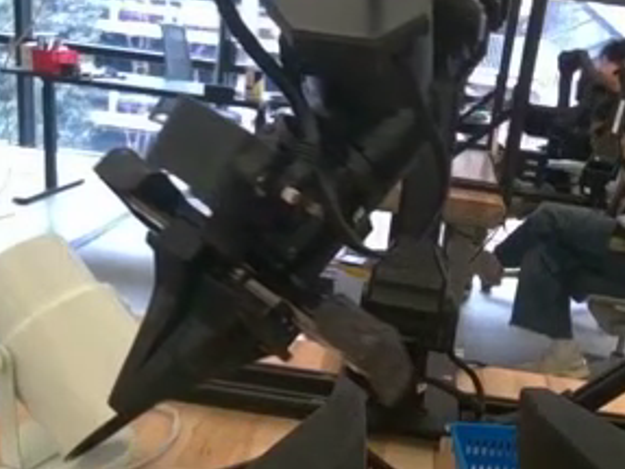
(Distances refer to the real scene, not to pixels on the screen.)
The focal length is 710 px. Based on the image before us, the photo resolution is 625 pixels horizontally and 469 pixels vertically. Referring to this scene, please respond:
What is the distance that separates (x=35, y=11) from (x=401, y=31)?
4628mm

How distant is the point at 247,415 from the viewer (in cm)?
68.3

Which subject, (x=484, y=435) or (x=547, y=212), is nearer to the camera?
(x=484, y=435)

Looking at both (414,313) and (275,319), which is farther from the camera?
(414,313)

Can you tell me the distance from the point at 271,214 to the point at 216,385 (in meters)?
0.454

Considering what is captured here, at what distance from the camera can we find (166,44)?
4233 millimetres

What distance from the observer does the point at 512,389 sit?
764mm

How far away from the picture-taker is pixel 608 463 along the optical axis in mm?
73

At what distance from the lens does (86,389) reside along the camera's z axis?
20.52 inches

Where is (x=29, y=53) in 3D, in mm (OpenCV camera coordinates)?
(-1566, -999, 4213)

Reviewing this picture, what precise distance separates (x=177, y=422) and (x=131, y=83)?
149.47 inches

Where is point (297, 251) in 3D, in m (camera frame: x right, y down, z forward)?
(-0.006, 0.008, 0.318)

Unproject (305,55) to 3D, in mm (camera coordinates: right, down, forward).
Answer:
(-2, -69, 282)

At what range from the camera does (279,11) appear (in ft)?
0.892

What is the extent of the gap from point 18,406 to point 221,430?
0.585 feet

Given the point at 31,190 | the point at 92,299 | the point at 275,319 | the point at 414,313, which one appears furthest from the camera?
the point at 31,190

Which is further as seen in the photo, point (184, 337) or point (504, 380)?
point (504, 380)

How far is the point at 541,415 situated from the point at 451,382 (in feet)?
2.085

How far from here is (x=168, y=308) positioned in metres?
0.320

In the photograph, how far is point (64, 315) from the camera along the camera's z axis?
1.749 feet

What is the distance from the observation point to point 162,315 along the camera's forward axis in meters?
0.320

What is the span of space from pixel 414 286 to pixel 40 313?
0.992ft

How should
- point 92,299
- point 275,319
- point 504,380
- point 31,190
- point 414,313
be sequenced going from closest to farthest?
point 275,319
point 92,299
point 414,313
point 504,380
point 31,190
